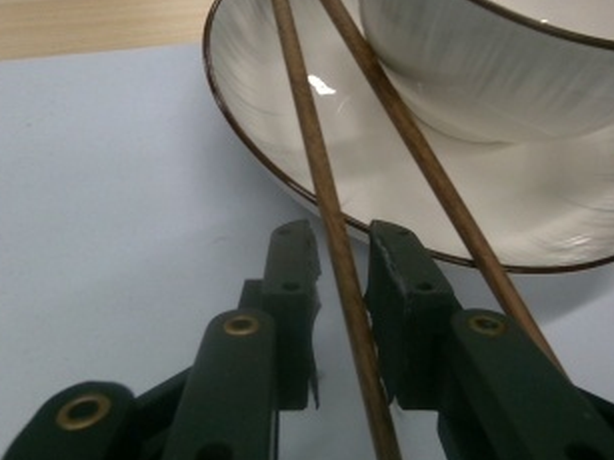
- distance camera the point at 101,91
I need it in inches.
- 7 inches
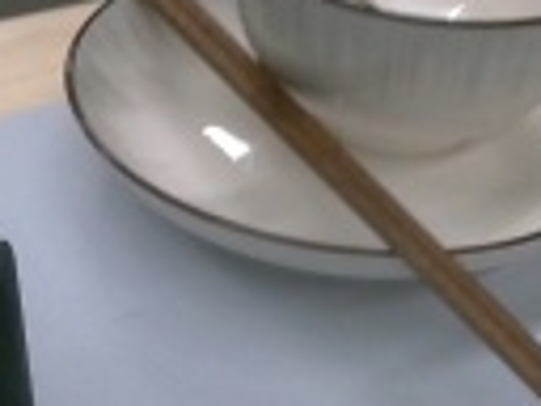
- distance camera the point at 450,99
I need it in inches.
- 10 inches
